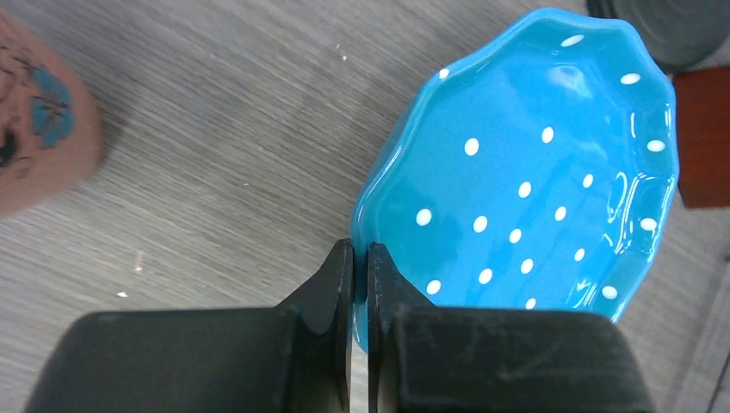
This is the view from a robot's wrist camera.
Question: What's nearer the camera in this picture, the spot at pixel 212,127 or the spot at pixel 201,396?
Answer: the spot at pixel 201,396

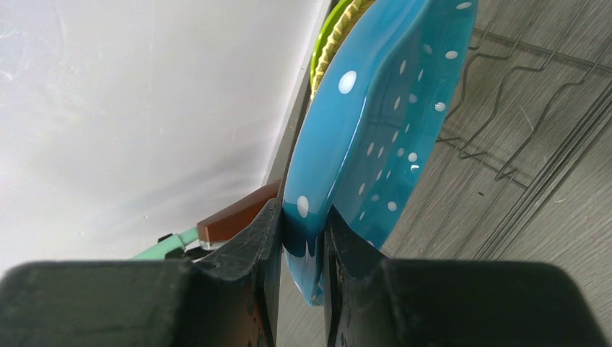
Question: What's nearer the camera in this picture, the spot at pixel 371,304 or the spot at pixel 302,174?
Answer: the spot at pixel 371,304

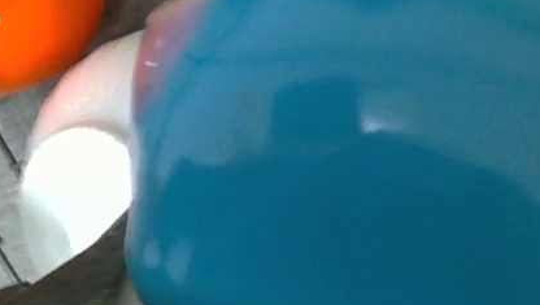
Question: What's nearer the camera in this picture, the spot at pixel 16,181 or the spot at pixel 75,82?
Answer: the spot at pixel 75,82

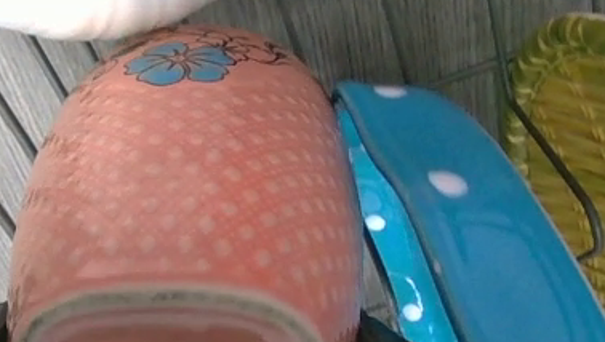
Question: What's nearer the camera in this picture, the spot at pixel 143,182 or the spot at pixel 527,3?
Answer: the spot at pixel 143,182

